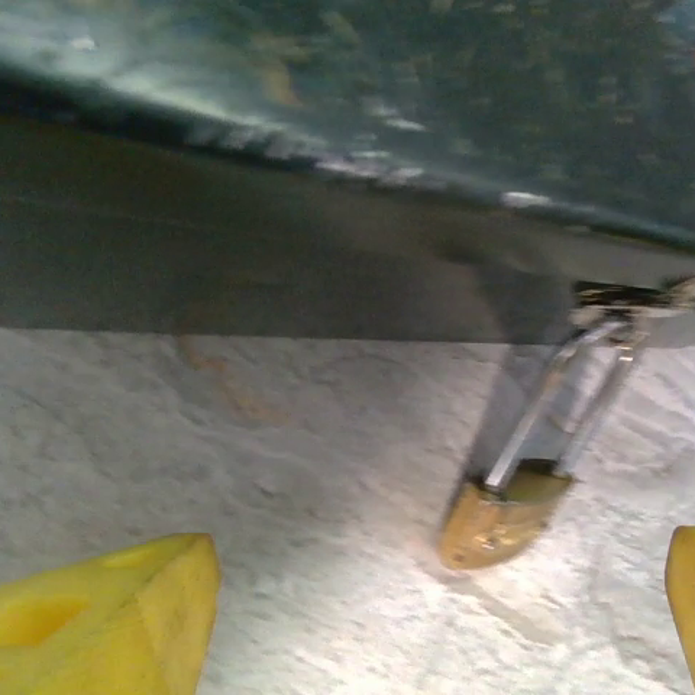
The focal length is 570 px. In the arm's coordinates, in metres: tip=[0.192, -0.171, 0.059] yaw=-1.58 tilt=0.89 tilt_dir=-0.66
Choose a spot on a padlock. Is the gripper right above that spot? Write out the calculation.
Padlock: at (504, 513)
Where the gripper would land: (320, 538)
Offset right in the image ≈ 0.033 m
Offset up in the image ≈ 0.005 m
Image right, in the arm's axes = (cos(yaw), sin(yaw)) = (cos(-1.58), sin(-1.58)) = (-0.009, -1.000)
Image up, in the arm's axes = (-sin(yaw), cos(yaw)) = (1.000, -0.009)
Move = offset right × image right + offset up × image up = 0.033 × (-0.009, -1.000) + 0.005 × (1.000, -0.009) = (0.005, -0.033) m
Target = tip + move = (0.192, -0.171) + (0.005, -0.033) = (0.197, -0.204) m
Length of the move = √(0.005² + (-0.033)²) = 0.033 m
Lined up (within 0.02 m)? 0.033 ≥ 0.02, so no
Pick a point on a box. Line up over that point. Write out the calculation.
Box: at (397, 87)
Where the gripper would land: (320, 538)
Offset right in the image ≈ -0.036 m (measured parallel to the ground, though from here the point appears right of the landing spot)
Offset up in the image ≈ 0.048 m
Image right, in the arm's axes = (cos(yaw), sin(yaw)) = (cos(-1.58), sin(-1.58)) = (-0.009, -1.000)
Image up, in the arm's axes = (-sin(yaw), cos(yaw)) = (1.000, -0.009)
Move = offset right × image right + offset up × image up = -0.036 × (-0.009, -1.000) + 0.048 × (1.000, -0.009) = (0.048, 0.036) m
Target = tip + move = (0.192, -0.171) + (0.048, 0.036) = (0.240, -0.135) m
Length of the move = √(0.048² + 0.036²) = 0.060 m
Lined up before the move (within 0.02 m)? 0.060 ≥ 0.02, so no
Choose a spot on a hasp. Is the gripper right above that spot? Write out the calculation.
Hasp: at (656, 294)
Where the gripper would land: (320, 538)
Offset right in the image ≈ 0.028 m
Offset up in the image ≈ 0.044 m
Image right, in the arm's axes = (cos(yaw), sin(yaw)) = (cos(-1.58), sin(-1.58)) = (-0.009, -1.000)
Image up, in the arm's axes = (-sin(yaw), cos(yaw)) = (1.000, -0.009)
Move = offset right × image right + offset up × image up = 0.028 × (-0.009, -1.000) + 0.044 × (1.000, -0.009) = (0.044, -0.028) m
Target = tip + move = (0.192, -0.171) + (0.044, -0.028) = (0.236, -0.199) m
Length of the move = √(0.044² + (-0.028)²) = 0.052 m
Lined up (within 0.02 m)? 0.052 ≥ 0.02, so no
